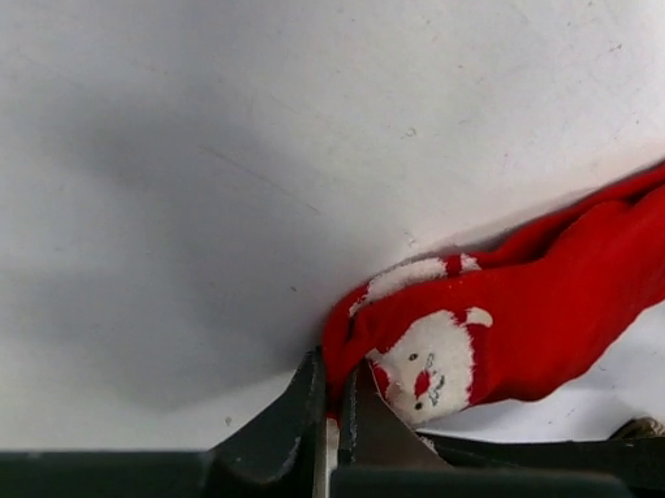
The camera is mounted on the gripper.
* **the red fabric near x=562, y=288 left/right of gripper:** right
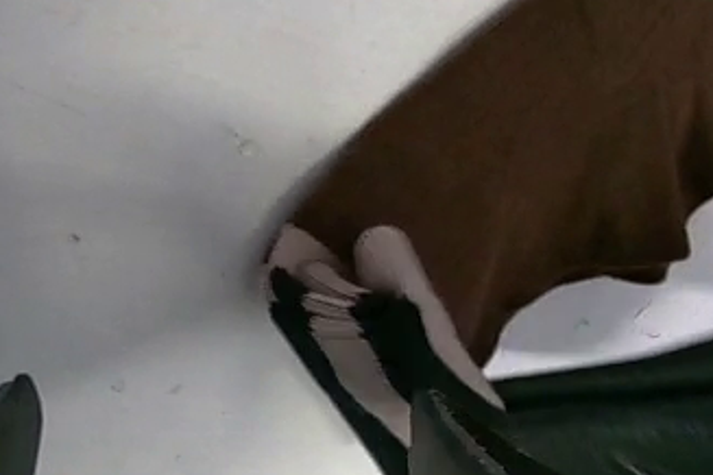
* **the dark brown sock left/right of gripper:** right
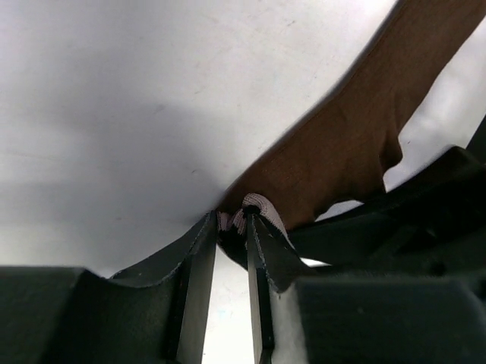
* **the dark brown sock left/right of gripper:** right
